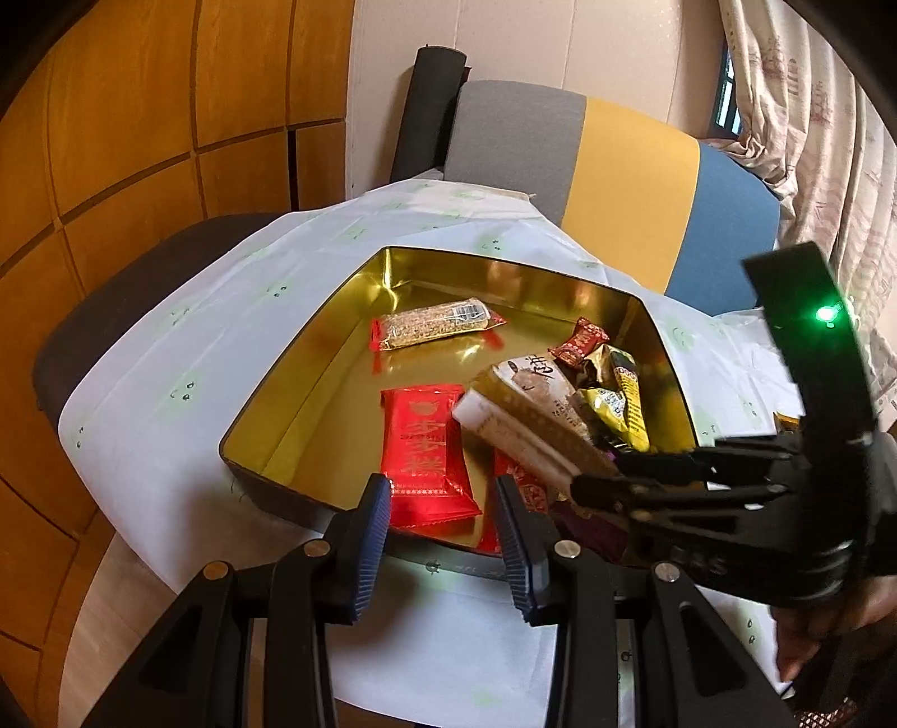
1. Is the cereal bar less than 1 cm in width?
no
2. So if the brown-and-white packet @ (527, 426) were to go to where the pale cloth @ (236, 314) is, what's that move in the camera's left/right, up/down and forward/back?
27.5 cm to the left, 10.5 cm up and 12.0 cm forward
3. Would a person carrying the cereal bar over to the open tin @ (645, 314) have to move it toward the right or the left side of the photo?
right
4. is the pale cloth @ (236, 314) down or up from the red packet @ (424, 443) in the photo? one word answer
up
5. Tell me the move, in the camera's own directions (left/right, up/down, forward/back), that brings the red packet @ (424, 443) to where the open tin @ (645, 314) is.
20.8 cm to the right, 10.6 cm up and 7.3 cm forward
